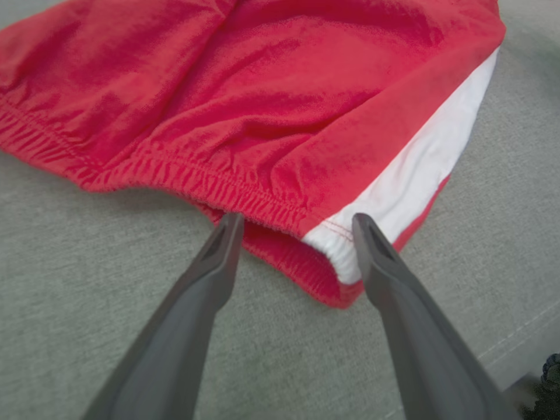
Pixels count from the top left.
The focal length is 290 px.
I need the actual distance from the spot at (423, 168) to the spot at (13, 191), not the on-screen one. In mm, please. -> 207 millimeters
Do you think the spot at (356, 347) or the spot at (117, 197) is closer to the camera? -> the spot at (356, 347)
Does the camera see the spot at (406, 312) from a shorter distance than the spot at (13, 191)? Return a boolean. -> true
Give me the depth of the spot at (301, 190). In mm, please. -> 133 millimeters
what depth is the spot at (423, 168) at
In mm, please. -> 145 millimeters
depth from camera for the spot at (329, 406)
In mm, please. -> 113 millimeters
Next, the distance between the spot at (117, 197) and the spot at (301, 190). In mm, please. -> 90 millimeters
